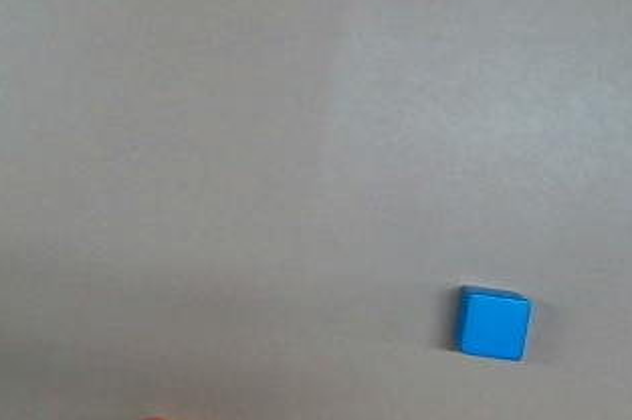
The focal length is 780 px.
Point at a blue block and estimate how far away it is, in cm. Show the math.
Pixel: (491, 316)
Opposite edges: (459, 319), (527, 328)
Size in pixels = sqrt((527 - 459)**2 + (328 - 319)**2) = 69 px
True size ~ 5.4 cm
Distance from the camera = focal length * true size / size in pixels = 780 * 5.4 / 69 = 61.0 cm
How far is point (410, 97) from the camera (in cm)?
63.4
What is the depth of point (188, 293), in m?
0.66
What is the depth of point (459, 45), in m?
0.63
